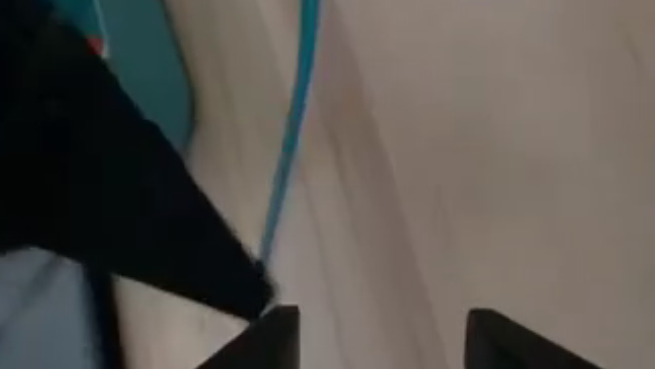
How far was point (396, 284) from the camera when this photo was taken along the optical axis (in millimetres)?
243

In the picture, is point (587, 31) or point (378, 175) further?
point (378, 175)

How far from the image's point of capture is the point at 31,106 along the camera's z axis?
13.4 centimetres

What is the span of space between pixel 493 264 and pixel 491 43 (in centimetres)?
7.1

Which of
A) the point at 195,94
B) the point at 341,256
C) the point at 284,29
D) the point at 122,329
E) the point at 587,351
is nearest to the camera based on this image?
the point at 587,351

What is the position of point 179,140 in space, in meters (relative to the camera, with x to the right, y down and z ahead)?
(-0.078, -0.023, 0.350)

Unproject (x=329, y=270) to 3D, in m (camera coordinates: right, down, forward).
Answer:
(0.001, 0.036, 0.274)

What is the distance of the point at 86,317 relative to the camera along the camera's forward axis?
1.489 ft

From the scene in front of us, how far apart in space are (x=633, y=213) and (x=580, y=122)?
0.101 feet

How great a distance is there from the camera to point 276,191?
1.009ft

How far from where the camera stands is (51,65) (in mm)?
137

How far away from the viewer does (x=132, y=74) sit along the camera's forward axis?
13.22 inches

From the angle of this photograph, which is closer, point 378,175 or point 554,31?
point 554,31

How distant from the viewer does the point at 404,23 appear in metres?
0.247

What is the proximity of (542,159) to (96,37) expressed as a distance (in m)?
0.375

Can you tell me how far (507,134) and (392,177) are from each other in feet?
0.174

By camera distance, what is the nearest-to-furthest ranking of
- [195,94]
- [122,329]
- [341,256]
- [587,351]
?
1. [587,351]
2. [341,256]
3. [195,94]
4. [122,329]

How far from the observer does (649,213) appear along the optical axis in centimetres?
17.1

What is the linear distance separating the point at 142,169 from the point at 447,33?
126 mm

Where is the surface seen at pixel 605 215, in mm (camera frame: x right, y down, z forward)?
(77, 9, 181)

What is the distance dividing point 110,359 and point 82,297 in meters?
0.054

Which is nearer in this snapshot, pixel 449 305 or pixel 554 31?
pixel 554 31

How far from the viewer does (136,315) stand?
0.428m
